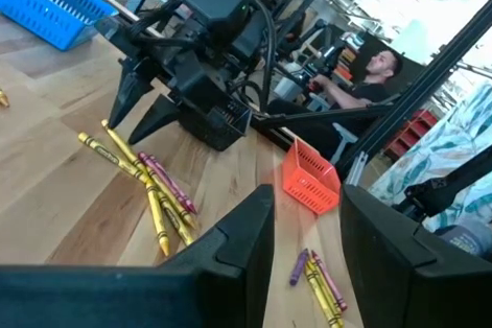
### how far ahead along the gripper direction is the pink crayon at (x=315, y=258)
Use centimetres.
The approach-axis offset between the TCP and the pink crayon at (x=315, y=258) is 30.2 centimetres.

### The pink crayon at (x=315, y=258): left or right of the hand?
The lateral correction needed for the pink crayon at (x=315, y=258) is to the right.

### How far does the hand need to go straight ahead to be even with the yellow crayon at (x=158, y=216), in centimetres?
The approach-axis offset between the TCP and the yellow crayon at (x=158, y=216) is 19.9 centimetres.

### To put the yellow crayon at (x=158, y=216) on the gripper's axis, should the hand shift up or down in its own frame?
For pointing at the yellow crayon at (x=158, y=216), the required vertical shift in gripper coordinates is down.

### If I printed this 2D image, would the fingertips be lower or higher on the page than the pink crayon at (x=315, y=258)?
In the 2D image, the fingertips appear higher than the pink crayon at (x=315, y=258).

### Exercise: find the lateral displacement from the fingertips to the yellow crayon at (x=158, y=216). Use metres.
The side-to-side move that centers the gripper on the yellow crayon at (x=158, y=216) is 0.135 metres to the left.

